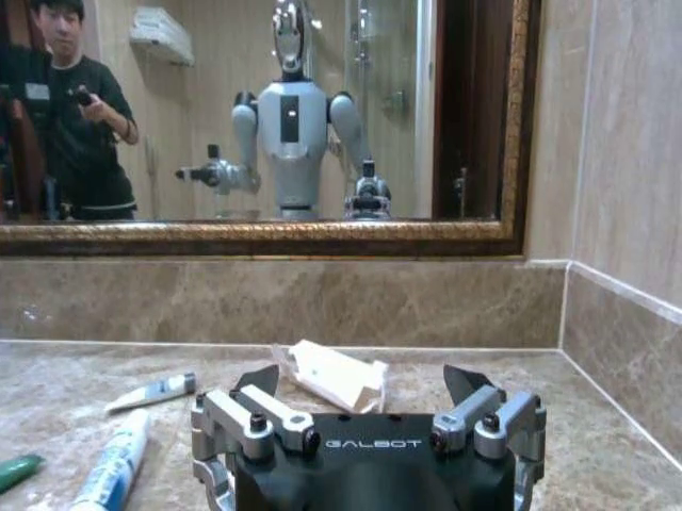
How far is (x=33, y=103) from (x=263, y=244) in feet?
4.854

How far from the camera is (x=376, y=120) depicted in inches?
115.52

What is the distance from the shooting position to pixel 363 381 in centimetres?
48.0

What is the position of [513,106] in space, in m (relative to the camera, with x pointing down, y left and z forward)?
(-0.190, -0.275, 0.562)

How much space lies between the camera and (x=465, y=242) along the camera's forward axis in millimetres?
600

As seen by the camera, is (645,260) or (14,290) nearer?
(645,260)

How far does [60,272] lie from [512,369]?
83.5 centimetres

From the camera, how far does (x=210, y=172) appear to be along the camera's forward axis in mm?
1198

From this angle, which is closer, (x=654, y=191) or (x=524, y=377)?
(x=654, y=191)

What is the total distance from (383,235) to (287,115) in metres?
0.907

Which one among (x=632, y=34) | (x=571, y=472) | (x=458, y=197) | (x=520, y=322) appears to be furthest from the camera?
(x=458, y=197)

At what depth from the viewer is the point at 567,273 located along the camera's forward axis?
0.599 metres

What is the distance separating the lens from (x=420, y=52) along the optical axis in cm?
208.8

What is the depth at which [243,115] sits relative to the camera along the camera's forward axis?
1.412 meters

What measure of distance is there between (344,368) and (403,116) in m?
2.657

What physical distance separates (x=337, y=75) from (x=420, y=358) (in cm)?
266.9

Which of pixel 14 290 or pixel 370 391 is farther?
pixel 14 290

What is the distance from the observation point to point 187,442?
17.07 inches

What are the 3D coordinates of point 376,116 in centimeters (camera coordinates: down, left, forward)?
(-92.7, -27.4, 293.1)

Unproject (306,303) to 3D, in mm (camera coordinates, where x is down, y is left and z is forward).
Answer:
(57, 70, 639)

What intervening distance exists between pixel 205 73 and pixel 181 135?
0.460 metres

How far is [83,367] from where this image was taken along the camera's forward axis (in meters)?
0.593

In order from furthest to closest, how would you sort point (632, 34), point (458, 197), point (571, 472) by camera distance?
point (458, 197) → point (632, 34) → point (571, 472)
